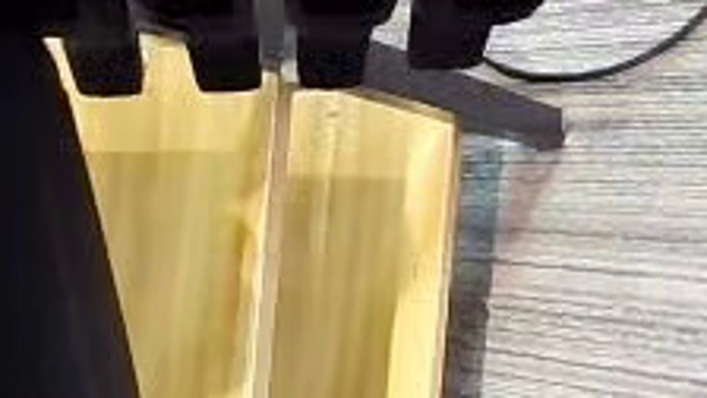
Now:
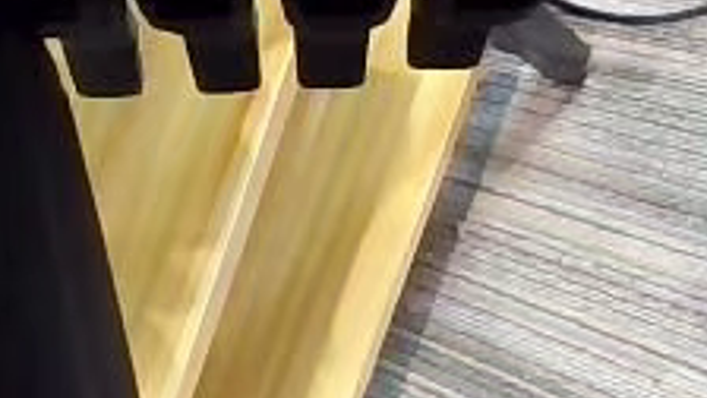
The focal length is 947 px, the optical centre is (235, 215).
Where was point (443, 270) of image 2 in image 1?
[480, 347]
